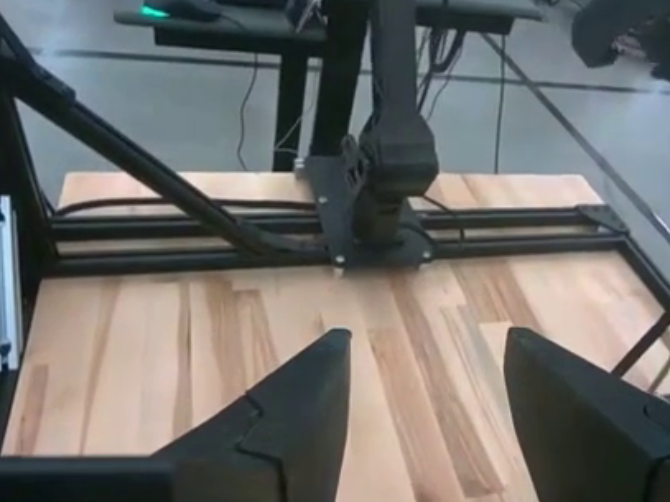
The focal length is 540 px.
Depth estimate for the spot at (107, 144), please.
470 millimetres
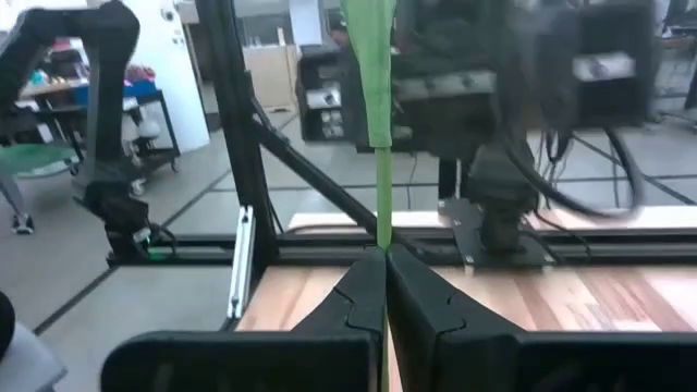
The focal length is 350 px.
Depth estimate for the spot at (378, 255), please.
97 millimetres
